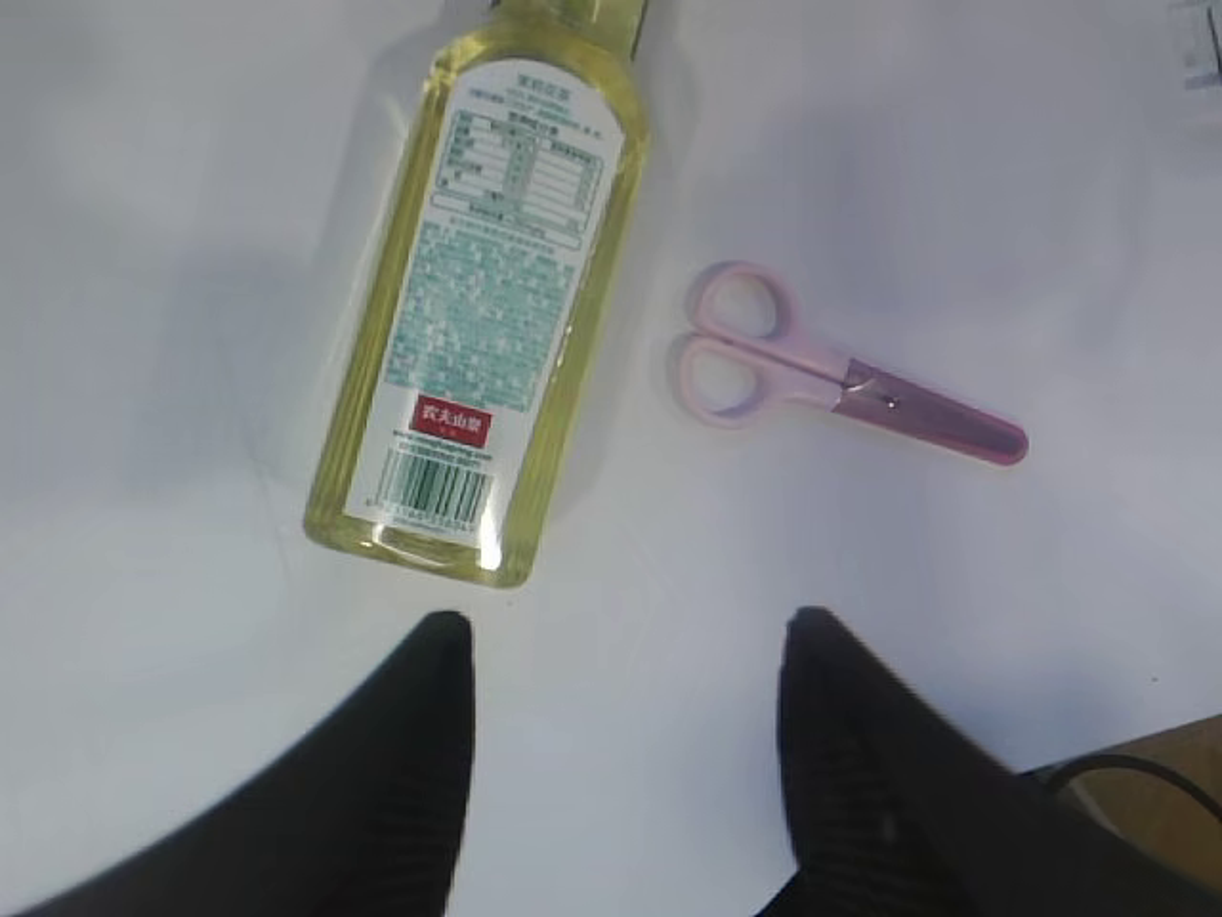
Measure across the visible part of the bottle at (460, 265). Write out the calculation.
Actual span ~ 5.6 cm
Endpoints: (382, 244), (601, 305)
Apparent span = sqrt((601 - 382)**2 + (305 - 244)**2) = 227 px
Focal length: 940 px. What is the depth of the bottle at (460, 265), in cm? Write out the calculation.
Depth = focal length * actual span / apparent span = 940 * 5.6 / 227 = 23.2 cm
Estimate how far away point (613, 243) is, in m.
0.24
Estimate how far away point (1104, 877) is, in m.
0.07
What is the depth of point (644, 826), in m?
0.30
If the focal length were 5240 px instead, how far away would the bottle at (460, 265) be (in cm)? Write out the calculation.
Depth = focal length * actual span / apparent span = 5240 * 5.6 / 227 = 129.3 cm
